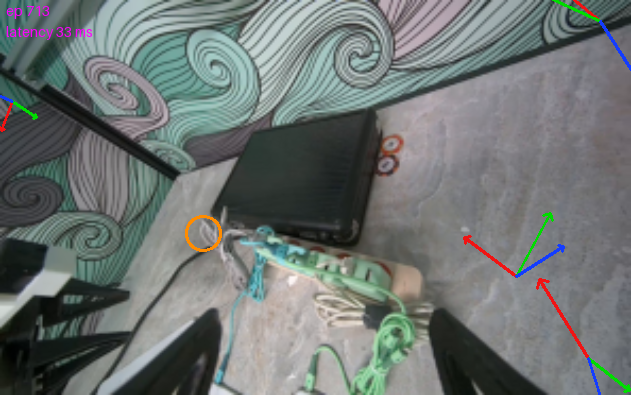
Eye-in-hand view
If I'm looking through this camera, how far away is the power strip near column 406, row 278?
25 cm
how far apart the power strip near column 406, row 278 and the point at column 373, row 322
6 cm
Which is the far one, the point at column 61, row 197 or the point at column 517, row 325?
the point at column 61, row 197
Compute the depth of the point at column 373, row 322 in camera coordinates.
22 cm
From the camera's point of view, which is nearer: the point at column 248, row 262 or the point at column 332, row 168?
the point at column 332, row 168
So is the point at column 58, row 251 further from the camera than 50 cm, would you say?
no
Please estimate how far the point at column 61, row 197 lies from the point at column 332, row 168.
71 cm
